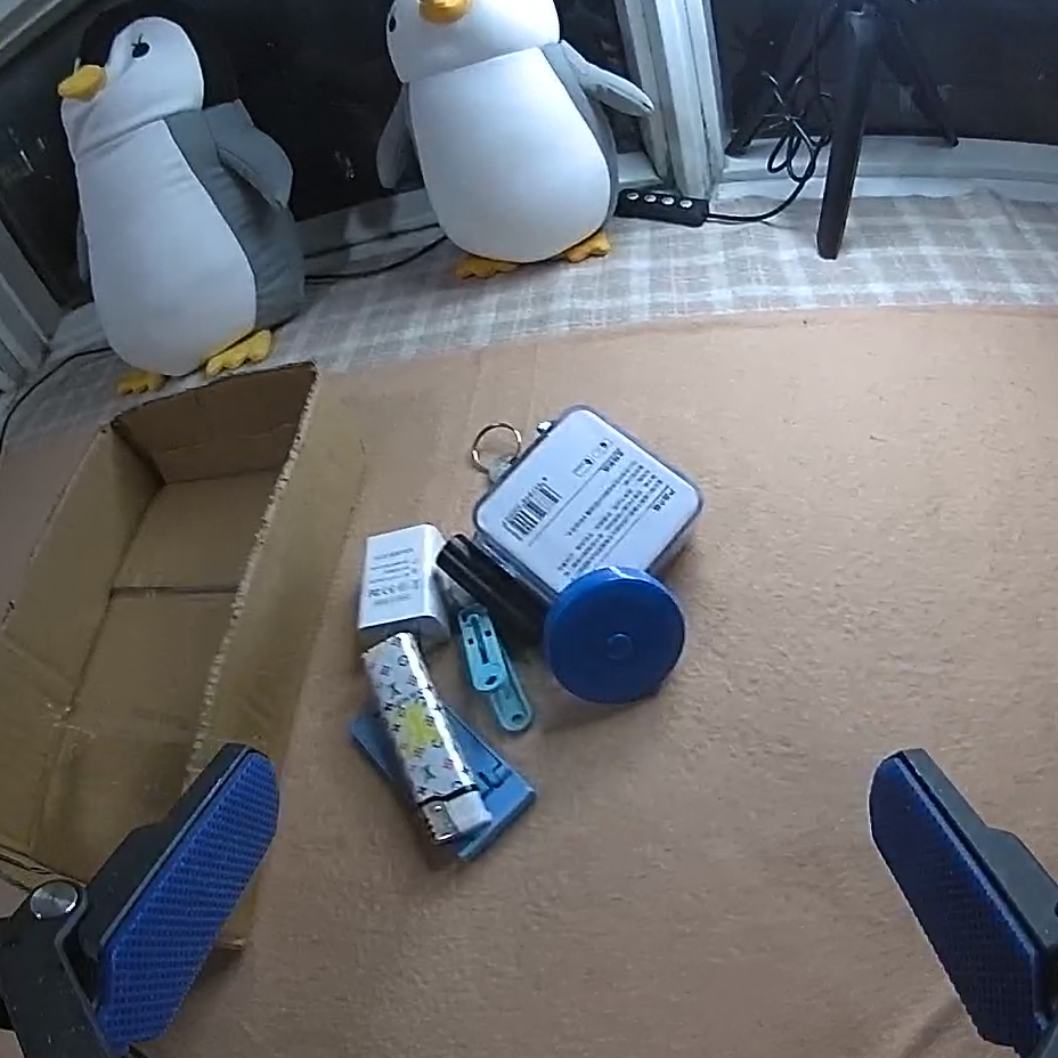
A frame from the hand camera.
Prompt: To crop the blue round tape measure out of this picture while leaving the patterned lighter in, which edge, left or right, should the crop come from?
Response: Right

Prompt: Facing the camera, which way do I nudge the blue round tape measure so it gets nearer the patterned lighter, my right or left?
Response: Right

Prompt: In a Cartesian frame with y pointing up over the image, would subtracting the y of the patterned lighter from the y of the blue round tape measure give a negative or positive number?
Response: Positive

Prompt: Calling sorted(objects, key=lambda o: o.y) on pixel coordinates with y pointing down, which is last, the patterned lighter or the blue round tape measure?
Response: The patterned lighter

